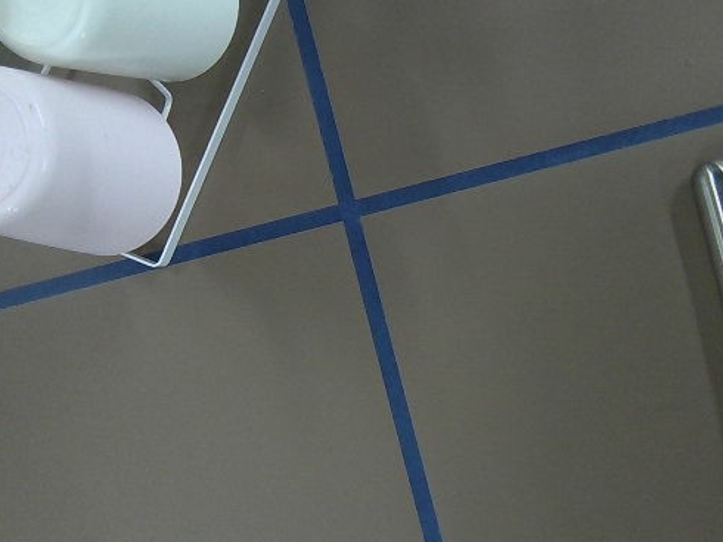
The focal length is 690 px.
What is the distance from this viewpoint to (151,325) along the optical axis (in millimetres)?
396

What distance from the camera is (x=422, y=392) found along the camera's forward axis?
389 mm

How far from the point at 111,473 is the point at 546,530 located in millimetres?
250

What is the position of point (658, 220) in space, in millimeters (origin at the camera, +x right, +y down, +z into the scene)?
(167, -28, 383)

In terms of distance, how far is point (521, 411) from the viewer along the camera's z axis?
386 mm

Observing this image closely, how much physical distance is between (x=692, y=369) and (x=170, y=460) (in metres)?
0.300

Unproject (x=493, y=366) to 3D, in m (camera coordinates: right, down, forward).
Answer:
(0.075, 0.054, 0.387)

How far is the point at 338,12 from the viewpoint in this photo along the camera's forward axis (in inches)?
15.44

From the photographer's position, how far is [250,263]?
39.4cm

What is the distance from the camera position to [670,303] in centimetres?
38.2

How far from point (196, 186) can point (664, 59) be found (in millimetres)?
274

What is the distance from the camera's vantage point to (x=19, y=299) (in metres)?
0.400

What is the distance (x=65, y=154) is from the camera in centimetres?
24.1

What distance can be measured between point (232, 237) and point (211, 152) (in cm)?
4.9

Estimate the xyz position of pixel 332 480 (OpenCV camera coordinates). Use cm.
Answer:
(-1.6, 11.9, 39.1)

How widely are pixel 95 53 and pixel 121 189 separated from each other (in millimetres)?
51

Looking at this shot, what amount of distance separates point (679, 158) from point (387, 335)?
192 mm

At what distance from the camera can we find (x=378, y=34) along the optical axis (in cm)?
39.1
